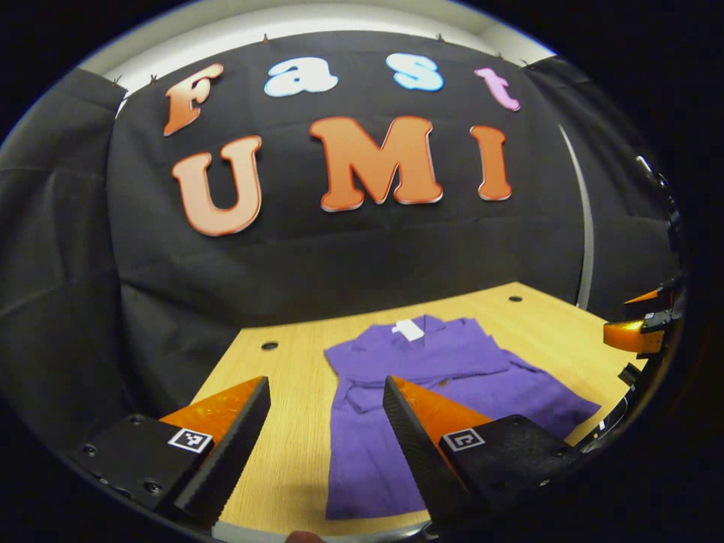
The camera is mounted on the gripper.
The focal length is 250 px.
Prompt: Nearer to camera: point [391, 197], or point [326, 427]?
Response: Closer: point [326, 427]

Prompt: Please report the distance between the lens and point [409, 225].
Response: Around 736 millimeters.

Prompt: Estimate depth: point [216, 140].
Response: Maybe 534 millimeters.

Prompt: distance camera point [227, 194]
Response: Depth: 601 millimeters.

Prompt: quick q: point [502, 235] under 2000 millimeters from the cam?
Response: yes

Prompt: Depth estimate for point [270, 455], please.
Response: Roughly 273 millimeters from the viewpoint.

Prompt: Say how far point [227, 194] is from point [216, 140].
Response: It comes to 213 millimeters.

